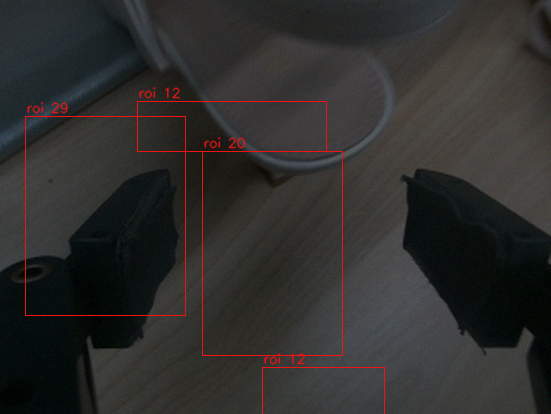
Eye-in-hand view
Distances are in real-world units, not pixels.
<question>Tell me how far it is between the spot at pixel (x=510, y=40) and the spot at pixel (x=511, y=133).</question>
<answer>~2.3 inches</answer>
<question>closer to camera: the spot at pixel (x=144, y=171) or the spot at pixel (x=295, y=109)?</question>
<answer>the spot at pixel (x=295, y=109)</answer>
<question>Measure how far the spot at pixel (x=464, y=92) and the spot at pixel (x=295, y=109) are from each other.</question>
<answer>~5.1 inches</answer>
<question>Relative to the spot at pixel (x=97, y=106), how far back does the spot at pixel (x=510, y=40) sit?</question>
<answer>~1.6 inches</answer>
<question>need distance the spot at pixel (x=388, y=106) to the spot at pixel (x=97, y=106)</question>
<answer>~5.2 inches</answer>
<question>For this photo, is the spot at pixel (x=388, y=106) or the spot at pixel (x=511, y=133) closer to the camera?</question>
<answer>the spot at pixel (x=388, y=106)</answer>
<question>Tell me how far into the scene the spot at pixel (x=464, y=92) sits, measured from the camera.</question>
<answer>~7.7 inches</answer>
